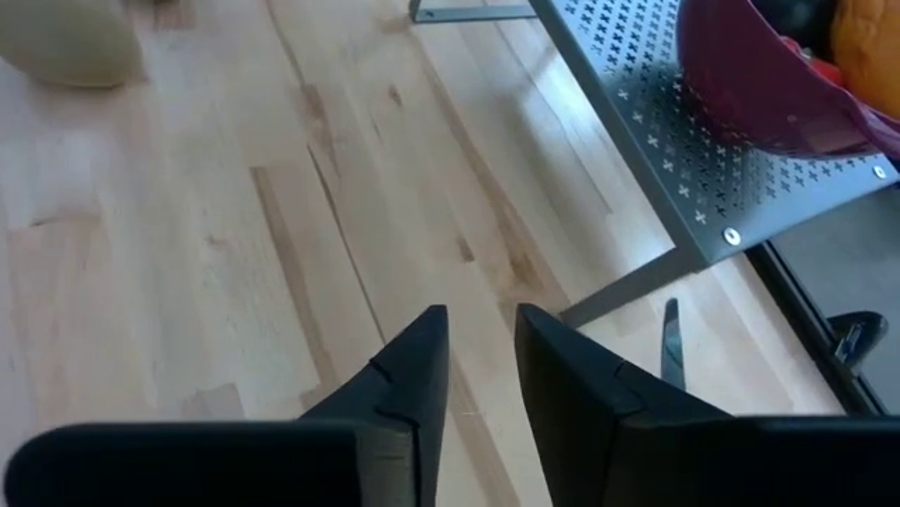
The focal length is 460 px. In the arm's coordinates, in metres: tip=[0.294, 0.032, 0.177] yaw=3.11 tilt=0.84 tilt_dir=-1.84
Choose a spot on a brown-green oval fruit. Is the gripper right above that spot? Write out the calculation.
Brown-green oval fruit: pixel (66, 41)
Going straight down, the gripper lands at: (385, 414)
Offset right in the picture: about -0.207 m
Offset up in the picture: about 0.197 m
Picture right, in the arm's axes = (cos(yaw), sin(yaw)) = (cos(3.11), sin(3.11)) = (-1.000, 0.032)
Picture up, in the arm's axes = (-sin(yaw), cos(yaw)) = (-0.032, -1.000)
Move = offset right * picture right + offset up * picture up = -0.207 * (-1.000, 0.032) + 0.197 * (-0.032, -1.000) = (0.201, -0.204) m
Goal = tip + move = (0.294, 0.032) + (0.201, -0.204) = (0.495, -0.172) m
Distance to move = sqrt(0.201^2 + (-0.204)^2) = 0.286 m
Lined up (within 0.02 m)? 0.286 >= 0.02, so no
